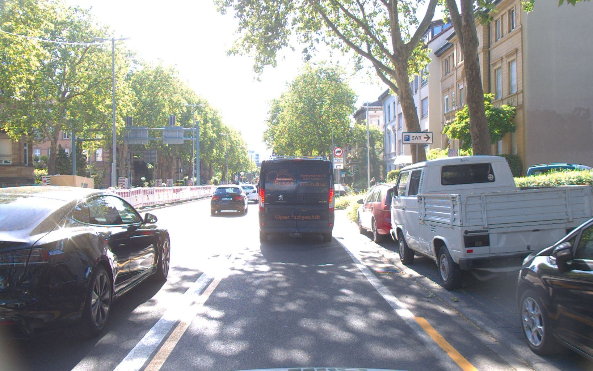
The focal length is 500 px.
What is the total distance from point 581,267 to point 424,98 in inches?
1733

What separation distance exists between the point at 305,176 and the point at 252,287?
567cm

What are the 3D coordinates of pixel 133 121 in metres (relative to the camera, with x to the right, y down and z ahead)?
(-20.17, -6.96, 59.99)

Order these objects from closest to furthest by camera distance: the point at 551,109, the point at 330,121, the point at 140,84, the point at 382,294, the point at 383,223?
1. the point at 382,294
2. the point at 383,223
3. the point at 551,109
4. the point at 140,84
5. the point at 330,121

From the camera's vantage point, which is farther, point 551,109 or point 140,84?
point 140,84

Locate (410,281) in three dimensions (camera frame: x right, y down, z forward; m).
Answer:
(1.79, 1.54, 8.14)

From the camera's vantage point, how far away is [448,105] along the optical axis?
4171 centimetres

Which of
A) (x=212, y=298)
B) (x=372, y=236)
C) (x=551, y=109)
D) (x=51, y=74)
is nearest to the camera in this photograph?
(x=212, y=298)

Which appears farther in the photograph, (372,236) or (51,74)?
(51,74)

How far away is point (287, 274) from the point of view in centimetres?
850

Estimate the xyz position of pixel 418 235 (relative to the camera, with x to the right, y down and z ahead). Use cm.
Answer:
(203, 88, 866)

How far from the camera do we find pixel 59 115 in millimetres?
41783

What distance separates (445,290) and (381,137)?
63.1m

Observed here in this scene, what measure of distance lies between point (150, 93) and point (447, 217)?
59.9 meters

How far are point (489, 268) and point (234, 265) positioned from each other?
468 centimetres

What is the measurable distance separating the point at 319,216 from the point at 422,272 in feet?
14.6

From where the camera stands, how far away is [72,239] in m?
4.57

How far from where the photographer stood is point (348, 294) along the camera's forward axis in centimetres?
701

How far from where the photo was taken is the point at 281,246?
12.3 meters

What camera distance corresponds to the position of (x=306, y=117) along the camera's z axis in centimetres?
6702

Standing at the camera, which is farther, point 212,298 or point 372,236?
point 372,236

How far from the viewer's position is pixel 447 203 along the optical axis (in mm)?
7158

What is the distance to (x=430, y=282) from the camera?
25.5 ft
